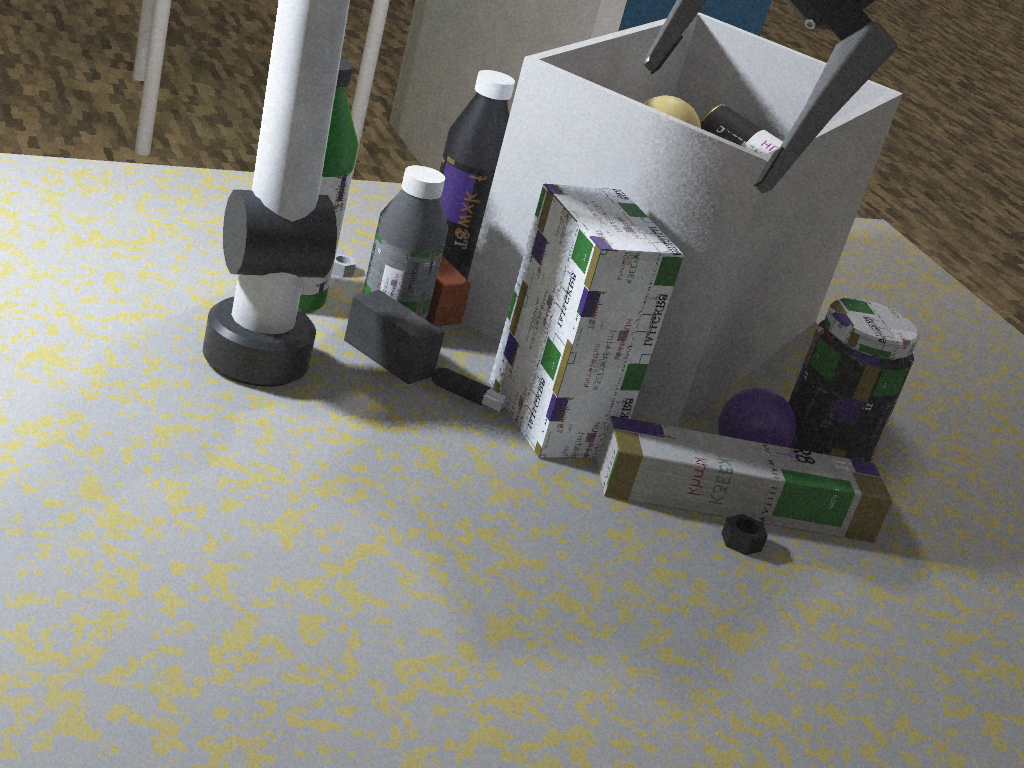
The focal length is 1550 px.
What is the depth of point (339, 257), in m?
1.251
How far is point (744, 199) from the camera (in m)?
1.069
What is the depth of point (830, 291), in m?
1.467
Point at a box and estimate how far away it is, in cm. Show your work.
Position in the image: (742, 479)
Edges: (599, 454), (889, 506)
Size in the image = sqrt((889 - 599)^2 + (506 - 454)^2) = 295 px
True size ≈ 20.4 cm
Depth = focal length * true size / size in the image = 1550 * 20.4 / 295 = 107.2 cm
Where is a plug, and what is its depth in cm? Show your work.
Position in the image: (468, 388)
Edges: (433, 373), (505, 405)
Size in the image = sqrt((505 - 433)^2 + (405 - 373)^2) = 79 px
True size ≈ 5.8 cm
Depth = focal length * true size / size in the image = 1550 * 5.8 / 79 = 113.8 cm
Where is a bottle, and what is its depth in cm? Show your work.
Position in the image: (410, 241)
Edges: (395, 299), (427, 167)
Size in the image = sqrt((427 - 395)^2 + (299 - 167)^2) = 136 px
True size ≈ 10.1 cm
Depth = focal length * true size / size in the image = 1550 * 10.1 / 136 = 115.1 cm
